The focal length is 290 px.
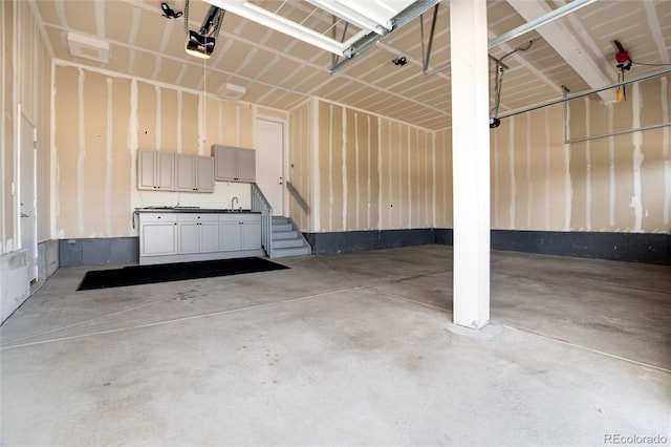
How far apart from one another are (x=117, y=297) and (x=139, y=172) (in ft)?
11.0

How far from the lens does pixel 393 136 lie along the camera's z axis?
860cm

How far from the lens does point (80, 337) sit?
223cm

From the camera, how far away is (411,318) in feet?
8.71

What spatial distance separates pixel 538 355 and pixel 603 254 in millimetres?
6100

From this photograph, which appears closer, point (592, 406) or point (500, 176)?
point (592, 406)

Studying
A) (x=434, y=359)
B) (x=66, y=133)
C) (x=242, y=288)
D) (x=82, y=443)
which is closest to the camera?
(x=82, y=443)

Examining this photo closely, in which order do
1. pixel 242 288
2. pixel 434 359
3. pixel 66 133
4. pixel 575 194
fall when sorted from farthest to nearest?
pixel 575 194 → pixel 66 133 → pixel 242 288 → pixel 434 359

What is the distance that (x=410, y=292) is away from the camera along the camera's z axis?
3576mm

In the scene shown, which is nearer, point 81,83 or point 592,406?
point 592,406

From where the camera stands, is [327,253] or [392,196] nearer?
[327,253]

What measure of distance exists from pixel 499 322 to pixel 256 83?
601 centimetres

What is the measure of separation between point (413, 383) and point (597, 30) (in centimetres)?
568

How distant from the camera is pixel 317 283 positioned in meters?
4.02

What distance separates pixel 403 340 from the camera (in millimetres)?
2191

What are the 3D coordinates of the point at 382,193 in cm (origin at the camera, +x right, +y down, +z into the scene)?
(133, -85, 835)

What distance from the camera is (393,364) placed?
183 centimetres

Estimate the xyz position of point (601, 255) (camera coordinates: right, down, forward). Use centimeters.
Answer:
(569, 69, 627)

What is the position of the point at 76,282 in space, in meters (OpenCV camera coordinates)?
(-3.48, 0.80, 3.93)

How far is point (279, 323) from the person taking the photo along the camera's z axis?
2.54 metres

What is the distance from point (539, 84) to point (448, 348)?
21.6 feet

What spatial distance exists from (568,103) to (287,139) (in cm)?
672

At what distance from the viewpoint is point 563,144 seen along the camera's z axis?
6.86 meters
